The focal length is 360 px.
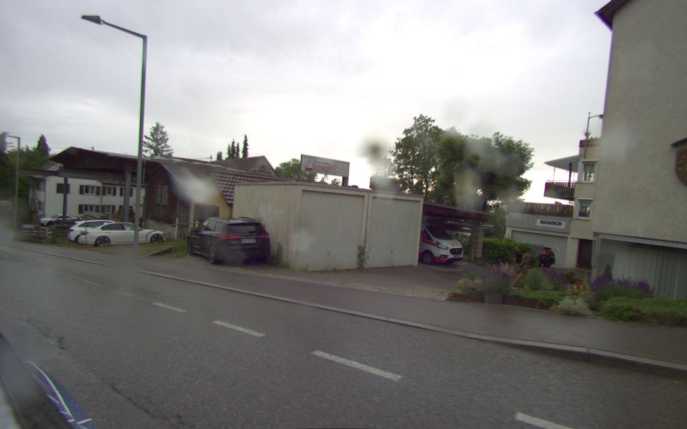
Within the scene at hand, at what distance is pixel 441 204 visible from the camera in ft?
52.0

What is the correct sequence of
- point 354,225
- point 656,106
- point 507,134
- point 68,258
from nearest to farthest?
point 656,106, point 354,225, point 68,258, point 507,134

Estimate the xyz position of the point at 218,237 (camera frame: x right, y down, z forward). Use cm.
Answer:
(-374, 72, 1121)

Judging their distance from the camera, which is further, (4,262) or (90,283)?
(4,262)

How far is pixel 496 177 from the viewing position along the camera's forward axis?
18703mm

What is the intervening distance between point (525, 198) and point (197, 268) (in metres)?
17.1

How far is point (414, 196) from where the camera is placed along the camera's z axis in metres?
14.5

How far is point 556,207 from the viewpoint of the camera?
26904 mm

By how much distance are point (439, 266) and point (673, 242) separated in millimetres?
9247

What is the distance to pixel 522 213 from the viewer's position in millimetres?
28808

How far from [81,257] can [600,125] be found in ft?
61.9

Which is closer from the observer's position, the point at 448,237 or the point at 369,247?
the point at 369,247

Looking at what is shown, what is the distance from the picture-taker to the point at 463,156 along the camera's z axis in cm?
1792

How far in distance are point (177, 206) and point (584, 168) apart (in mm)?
28140

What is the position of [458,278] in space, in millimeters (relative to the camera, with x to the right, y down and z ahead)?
(4964, 2605, 14695)

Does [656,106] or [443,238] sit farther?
[443,238]

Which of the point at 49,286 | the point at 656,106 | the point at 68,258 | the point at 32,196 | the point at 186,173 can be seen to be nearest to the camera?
the point at 49,286

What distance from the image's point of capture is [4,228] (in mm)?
43529

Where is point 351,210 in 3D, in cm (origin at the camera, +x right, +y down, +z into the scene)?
(49, -10, 1276)

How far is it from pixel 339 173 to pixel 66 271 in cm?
906

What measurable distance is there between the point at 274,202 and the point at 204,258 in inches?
130

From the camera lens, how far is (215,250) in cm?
1123

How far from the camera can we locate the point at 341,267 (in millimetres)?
12635
